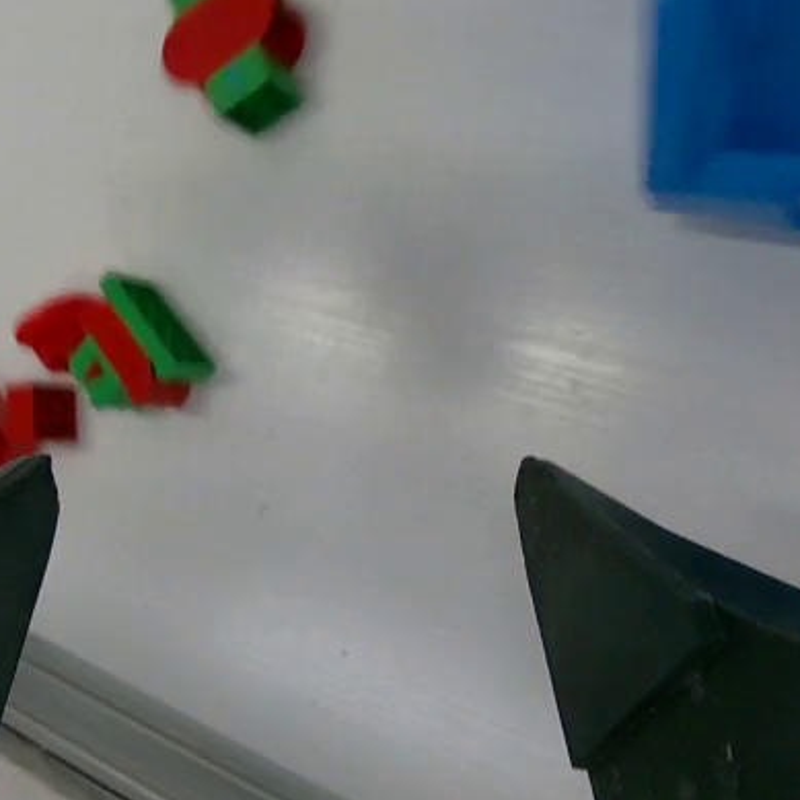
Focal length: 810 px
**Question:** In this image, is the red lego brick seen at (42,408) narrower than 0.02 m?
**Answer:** Nope

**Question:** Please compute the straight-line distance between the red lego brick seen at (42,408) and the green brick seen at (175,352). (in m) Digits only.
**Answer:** 0.088

